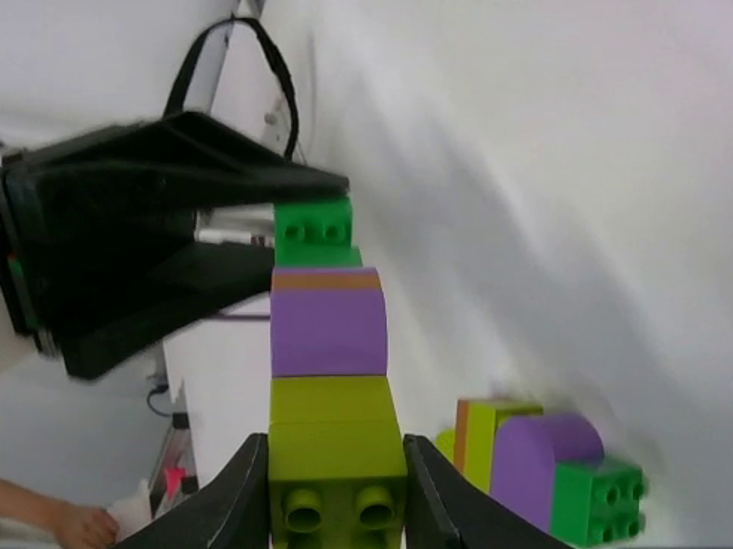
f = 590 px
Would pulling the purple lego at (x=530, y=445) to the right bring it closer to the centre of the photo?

no

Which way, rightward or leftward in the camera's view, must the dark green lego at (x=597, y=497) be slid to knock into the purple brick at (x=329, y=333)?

leftward

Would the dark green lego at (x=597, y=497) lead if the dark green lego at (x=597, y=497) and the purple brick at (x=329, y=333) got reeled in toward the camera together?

no

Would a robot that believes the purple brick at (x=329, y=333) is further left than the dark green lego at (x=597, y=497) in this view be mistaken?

no

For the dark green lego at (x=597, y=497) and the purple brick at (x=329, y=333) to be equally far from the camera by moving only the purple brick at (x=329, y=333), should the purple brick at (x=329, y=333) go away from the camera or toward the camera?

away from the camera

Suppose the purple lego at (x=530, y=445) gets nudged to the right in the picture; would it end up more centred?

no

